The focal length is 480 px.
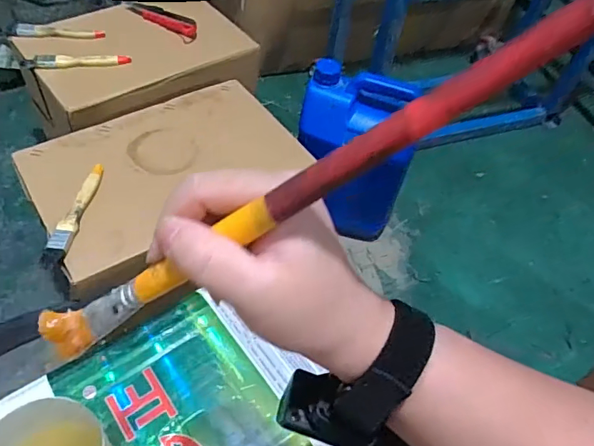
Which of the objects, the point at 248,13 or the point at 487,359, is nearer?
the point at 487,359

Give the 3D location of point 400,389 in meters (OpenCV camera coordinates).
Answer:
(0.046, 0.075, 0.218)

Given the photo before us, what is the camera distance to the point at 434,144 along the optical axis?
1.069 meters

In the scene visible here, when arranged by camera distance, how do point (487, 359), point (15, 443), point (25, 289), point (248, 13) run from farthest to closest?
point (248, 13) → point (25, 289) → point (15, 443) → point (487, 359)

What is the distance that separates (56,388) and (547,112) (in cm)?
113.8

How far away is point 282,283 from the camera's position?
0.201 m

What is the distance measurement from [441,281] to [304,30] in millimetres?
589

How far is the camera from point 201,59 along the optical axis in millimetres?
845

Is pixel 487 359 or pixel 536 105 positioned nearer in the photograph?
pixel 487 359

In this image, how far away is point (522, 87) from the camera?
115.6cm

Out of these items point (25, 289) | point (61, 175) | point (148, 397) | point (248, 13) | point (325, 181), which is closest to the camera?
point (325, 181)

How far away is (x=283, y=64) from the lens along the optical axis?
1.090m

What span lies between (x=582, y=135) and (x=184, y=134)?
36.51 inches

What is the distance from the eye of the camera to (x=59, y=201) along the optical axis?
58.6cm

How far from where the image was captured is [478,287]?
0.900 m

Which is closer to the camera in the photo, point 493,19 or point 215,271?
point 215,271

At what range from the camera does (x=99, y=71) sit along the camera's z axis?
2.652 ft

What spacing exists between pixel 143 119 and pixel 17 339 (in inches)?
19.67

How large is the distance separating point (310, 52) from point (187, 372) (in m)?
0.786

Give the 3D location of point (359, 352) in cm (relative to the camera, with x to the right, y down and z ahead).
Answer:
(2.8, 5.9, 22.0)

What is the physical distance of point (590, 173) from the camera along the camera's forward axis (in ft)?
3.505

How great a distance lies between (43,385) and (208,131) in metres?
0.390

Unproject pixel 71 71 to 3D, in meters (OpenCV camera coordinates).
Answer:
(-0.376, -0.251, 0.790)
